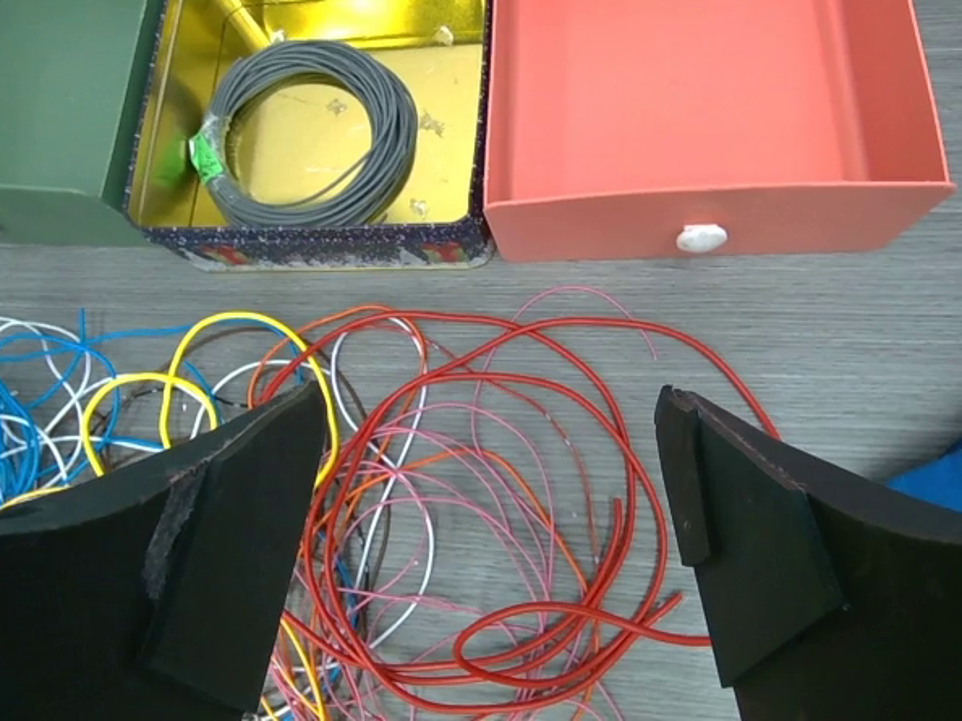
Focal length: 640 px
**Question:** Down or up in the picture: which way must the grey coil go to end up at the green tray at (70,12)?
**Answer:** up

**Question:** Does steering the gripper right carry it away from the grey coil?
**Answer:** yep

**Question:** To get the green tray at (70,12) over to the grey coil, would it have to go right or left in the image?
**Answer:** right

